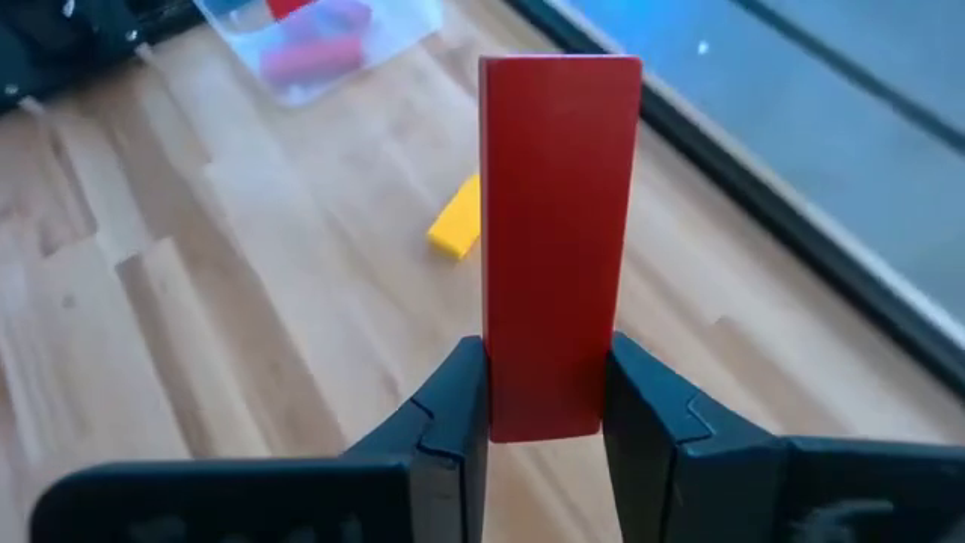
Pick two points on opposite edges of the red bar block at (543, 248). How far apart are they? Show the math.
Physical size ≈ 2.4 cm
Edges: (483, 248), (621, 248)
Apparent size = 621 − 483 = 138 px
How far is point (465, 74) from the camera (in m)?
0.439
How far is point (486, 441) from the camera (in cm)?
9.1
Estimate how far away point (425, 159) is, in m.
0.402
